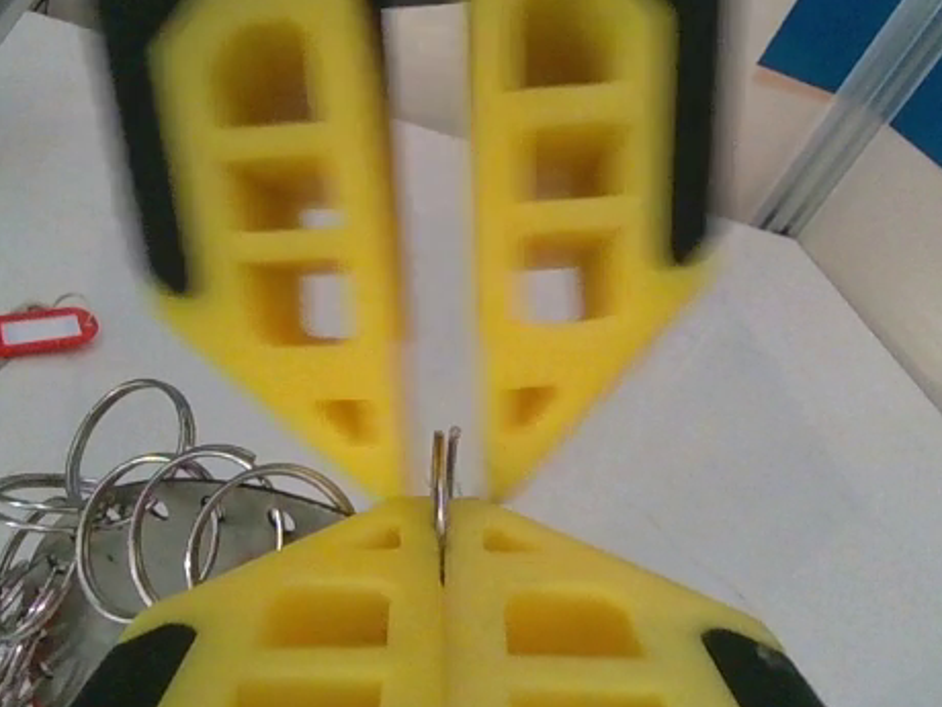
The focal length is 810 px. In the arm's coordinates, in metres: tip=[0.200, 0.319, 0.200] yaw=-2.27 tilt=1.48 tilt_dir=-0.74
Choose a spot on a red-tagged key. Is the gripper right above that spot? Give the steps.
Red-tagged key: pixel (54, 330)
Spot straight below the gripper: (445, 537)
Offset right in the picture ≈ -0.099 m
Offset up in the picture ≈ 0.203 m
Picture right, in the arm's axes = (cos(yaw), sin(yaw)) = (cos(-2.27), sin(-2.27)) = (-0.644, -0.765)
Picture up, in the arm's axes = (-sin(yaw), cos(yaw)) = (0.765, -0.644)
Move = offset right × picture right + offset up × picture up = -0.099 × (-0.644, -0.765) + 0.203 × (0.765, -0.644) = (0.219, -0.055) m
Goal = tip + move = (0.200, 0.319) + (0.219, -0.055) = (0.419, 0.264) m
Length of the move = √(0.219² + (-0.055)²) = 0.226 m
Lined up (within 0.02 m)? 0.226 ≥ 0.02, so no
